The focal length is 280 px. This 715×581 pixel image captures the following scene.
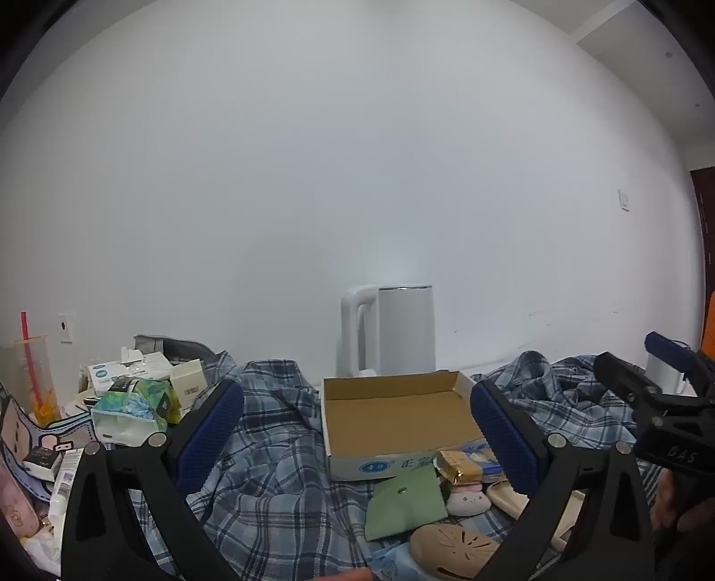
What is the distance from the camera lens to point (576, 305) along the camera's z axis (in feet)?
2.166

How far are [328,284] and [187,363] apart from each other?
12.61 inches

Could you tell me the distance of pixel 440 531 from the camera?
0.148 m

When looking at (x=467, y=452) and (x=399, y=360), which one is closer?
(x=467, y=452)

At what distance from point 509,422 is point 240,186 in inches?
23.95

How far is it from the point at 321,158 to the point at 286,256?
22.7 cm

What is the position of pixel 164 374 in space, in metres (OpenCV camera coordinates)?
(-0.327, 0.123, 0.371)

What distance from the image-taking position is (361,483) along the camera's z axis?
25.3 cm

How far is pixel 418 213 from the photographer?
1.890 ft

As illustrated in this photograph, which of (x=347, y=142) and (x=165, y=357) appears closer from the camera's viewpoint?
(x=165, y=357)

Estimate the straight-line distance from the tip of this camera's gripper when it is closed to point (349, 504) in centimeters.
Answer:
18.8

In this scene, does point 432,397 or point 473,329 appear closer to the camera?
point 432,397

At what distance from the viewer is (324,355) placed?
1.899ft

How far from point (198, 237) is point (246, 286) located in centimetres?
15.9

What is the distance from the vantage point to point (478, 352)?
62.8 centimetres

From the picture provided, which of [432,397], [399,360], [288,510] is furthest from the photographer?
[399,360]

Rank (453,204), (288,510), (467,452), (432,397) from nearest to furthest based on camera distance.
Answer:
(288,510) → (467,452) → (432,397) → (453,204)

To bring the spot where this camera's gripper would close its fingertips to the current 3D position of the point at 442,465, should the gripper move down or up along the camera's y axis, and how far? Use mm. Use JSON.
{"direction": "down", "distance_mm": 129}

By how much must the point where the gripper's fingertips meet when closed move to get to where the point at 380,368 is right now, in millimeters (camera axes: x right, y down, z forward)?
(42, 84, 344)

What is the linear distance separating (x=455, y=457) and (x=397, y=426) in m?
0.133

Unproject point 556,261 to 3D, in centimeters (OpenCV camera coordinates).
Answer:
(57.6, -11.5, 63.7)

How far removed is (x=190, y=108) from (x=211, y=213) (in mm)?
313

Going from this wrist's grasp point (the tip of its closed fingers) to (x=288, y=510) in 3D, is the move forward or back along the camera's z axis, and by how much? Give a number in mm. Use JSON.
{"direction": "forward", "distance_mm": 52}

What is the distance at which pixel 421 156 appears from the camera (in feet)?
1.845

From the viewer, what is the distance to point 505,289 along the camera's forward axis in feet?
2.041

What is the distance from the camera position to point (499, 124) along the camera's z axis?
1.888 ft

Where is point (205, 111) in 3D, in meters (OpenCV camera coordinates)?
(-0.368, -0.461, 0.473)
